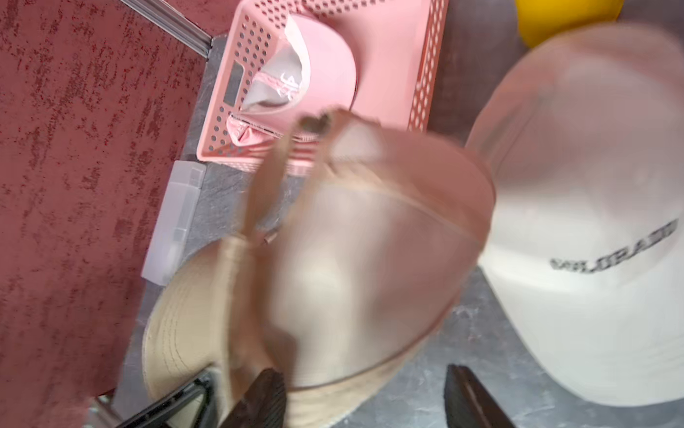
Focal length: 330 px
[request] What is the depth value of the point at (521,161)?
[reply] about 21.6cm
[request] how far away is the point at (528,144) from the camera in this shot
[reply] about 21.3cm
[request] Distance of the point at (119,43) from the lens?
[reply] about 65.2cm
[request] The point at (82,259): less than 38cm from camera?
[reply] nope
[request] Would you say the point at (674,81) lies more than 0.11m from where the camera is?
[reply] yep
